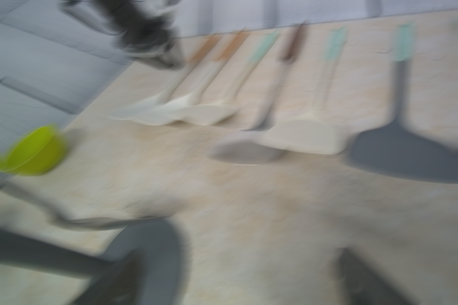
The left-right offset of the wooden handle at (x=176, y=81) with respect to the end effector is 16.0 cm left.
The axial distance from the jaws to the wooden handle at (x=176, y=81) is 41.9 cm.
